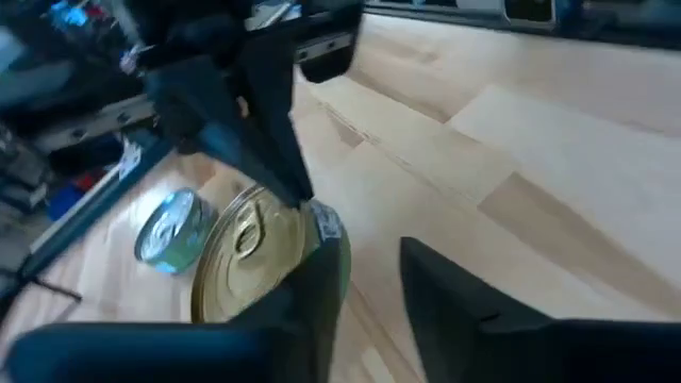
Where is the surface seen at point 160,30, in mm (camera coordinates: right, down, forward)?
(-84, -76, 157)

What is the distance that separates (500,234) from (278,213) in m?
0.117

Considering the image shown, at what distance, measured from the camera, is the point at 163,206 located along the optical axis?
0.371 metres

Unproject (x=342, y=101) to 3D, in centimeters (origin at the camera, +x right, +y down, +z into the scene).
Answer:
(-0.1, -9.6, 35.6)

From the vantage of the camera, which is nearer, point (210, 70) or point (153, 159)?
point (210, 70)

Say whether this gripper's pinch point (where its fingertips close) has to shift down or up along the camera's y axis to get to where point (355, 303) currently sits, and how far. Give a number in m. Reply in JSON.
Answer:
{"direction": "down", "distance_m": 0.046}

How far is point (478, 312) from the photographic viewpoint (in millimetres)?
61

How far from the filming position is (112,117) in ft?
0.516

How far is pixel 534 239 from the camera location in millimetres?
170

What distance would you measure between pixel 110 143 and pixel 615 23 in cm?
30.4

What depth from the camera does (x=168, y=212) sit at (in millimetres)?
358

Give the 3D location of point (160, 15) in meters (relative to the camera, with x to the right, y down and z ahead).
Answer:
(-0.084, -0.082, 0.156)

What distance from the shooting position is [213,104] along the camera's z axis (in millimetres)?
152

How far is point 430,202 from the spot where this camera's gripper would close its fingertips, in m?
0.119

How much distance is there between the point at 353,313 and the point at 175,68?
0.515ft

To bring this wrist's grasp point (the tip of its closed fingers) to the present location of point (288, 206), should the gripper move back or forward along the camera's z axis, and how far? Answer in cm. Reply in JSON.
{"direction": "forward", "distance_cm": 5.2}

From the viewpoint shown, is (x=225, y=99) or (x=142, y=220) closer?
(x=225, y=99)

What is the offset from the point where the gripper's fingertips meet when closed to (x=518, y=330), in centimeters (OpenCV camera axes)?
(1.5, 0.0, -6.2)

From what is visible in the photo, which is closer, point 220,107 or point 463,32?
point 220,107

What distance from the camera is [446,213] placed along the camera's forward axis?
208mm

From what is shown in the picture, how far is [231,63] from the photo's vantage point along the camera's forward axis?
0.173 meters

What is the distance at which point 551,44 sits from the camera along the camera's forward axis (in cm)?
24.0

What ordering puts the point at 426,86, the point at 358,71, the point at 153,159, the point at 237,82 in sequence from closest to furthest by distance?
the point at 237,82 → the point at 426,86 → the point at 358,71 → the point at 153,159

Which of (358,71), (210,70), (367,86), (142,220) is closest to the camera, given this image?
(210,70)

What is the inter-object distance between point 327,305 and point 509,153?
178 millimetres

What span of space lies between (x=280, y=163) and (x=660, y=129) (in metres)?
0.185

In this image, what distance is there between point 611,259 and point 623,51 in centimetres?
13.7
